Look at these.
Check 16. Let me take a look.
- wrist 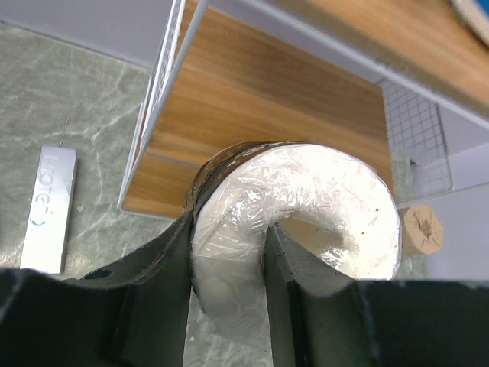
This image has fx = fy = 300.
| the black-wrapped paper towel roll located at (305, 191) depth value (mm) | 130 |
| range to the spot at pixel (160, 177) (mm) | 489 |
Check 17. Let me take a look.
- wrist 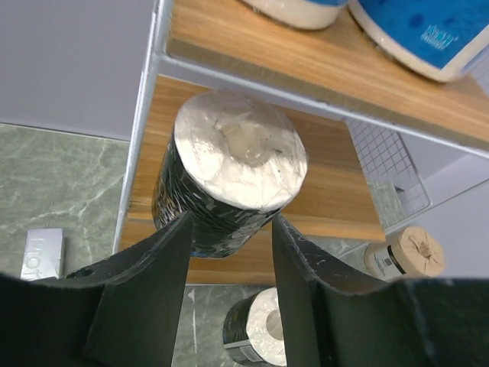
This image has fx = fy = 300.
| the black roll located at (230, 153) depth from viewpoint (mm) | 191 |
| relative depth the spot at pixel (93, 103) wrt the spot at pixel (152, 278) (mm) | 414 |
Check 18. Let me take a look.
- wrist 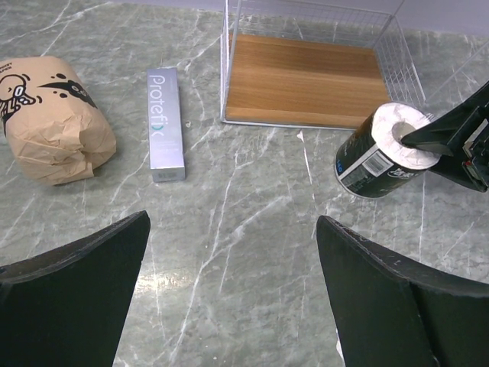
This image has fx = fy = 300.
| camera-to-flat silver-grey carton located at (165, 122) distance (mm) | 404 |
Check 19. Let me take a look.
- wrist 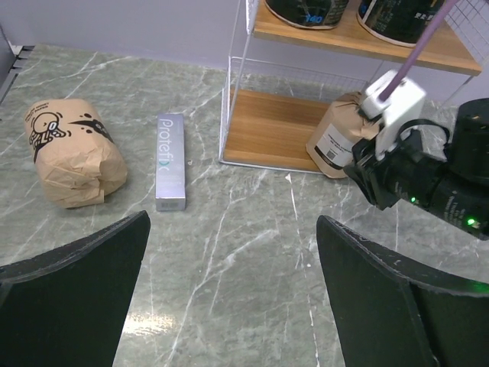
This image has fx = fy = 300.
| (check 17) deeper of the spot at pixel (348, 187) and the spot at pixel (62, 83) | spot at pixel (62, 83) |
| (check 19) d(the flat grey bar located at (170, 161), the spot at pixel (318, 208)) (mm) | 261 |
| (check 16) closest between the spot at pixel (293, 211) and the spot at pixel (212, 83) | spot at pixel (293, 211) |
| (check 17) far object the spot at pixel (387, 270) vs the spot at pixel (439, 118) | spot at pixel (387, 270) |
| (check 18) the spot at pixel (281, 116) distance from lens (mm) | 472 |
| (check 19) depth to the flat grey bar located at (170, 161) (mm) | 463 |
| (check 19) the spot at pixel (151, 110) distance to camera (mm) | 563 |
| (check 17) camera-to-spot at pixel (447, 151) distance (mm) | 719 |
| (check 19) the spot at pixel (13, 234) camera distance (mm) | 395 |
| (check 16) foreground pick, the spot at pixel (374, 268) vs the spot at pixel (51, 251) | spot at pixel (374, 268) |
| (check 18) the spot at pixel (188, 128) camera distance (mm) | 451 |
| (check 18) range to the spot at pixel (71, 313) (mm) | 84 |
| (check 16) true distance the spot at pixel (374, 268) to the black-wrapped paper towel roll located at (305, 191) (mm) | 53 |
